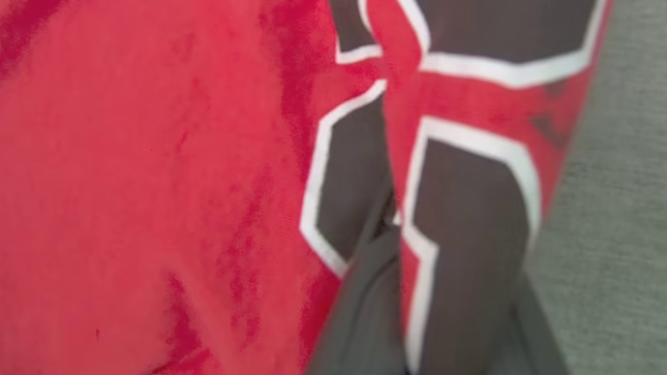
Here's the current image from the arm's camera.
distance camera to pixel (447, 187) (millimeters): 65
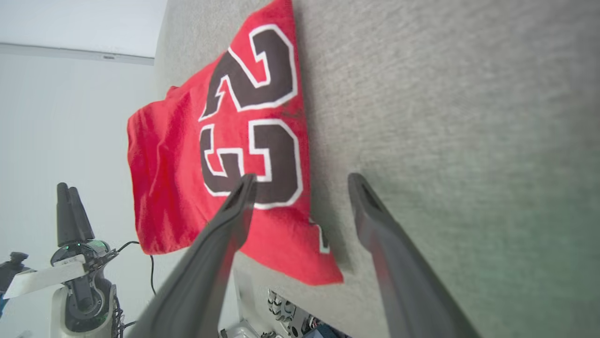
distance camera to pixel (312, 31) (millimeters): 113
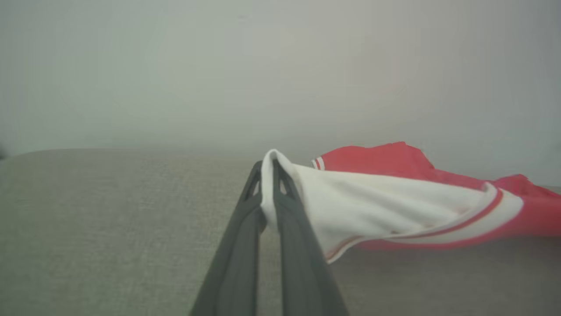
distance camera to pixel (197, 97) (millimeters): 415
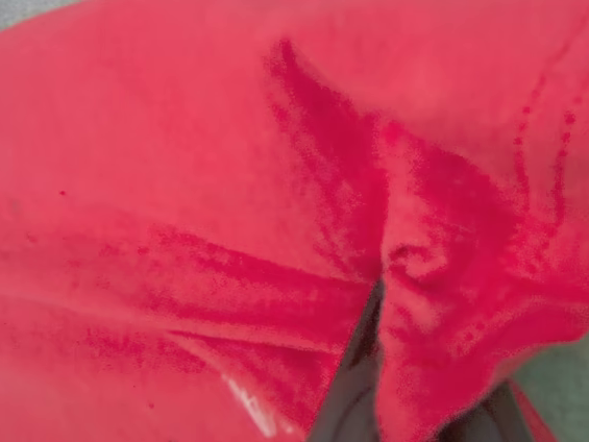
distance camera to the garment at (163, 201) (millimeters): 130
